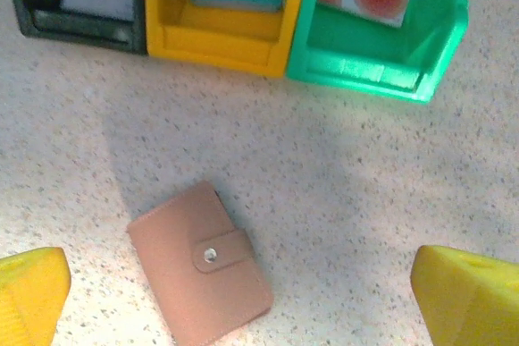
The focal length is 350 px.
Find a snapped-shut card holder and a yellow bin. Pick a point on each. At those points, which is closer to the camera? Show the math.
Snapped-shut card holder: at (210, 287), depth ≈ 25.4 cm
Yellow bin: at (244, 41), depth ≈ 28.5 cm
Comparison: 25.4 < 28.5
Closer: snapped-shut card holder
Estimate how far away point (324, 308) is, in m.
0.266
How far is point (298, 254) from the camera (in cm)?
27.8
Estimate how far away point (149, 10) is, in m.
0.282
